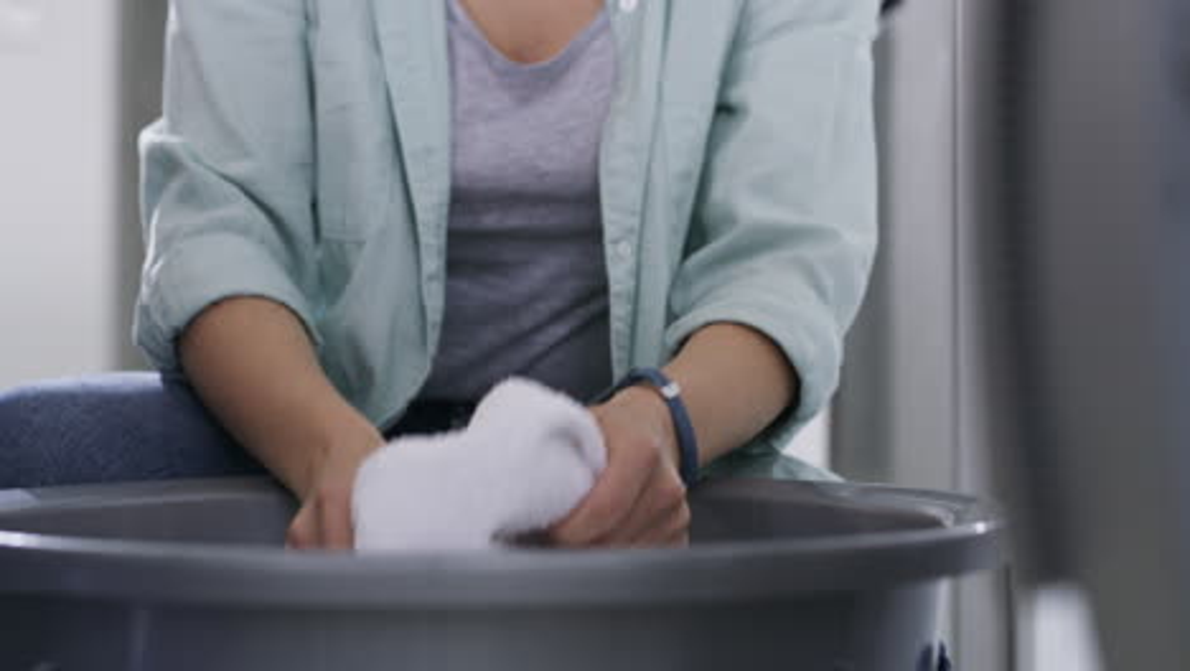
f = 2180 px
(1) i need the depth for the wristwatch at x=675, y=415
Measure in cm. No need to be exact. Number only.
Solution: 121
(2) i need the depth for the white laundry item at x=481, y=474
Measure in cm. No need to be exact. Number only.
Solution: 104
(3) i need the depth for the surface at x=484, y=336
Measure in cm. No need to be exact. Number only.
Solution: 144
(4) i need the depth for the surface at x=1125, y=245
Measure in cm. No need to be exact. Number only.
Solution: 138
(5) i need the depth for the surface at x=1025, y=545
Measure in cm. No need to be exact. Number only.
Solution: 148
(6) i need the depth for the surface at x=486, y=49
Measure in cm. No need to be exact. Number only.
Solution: 143
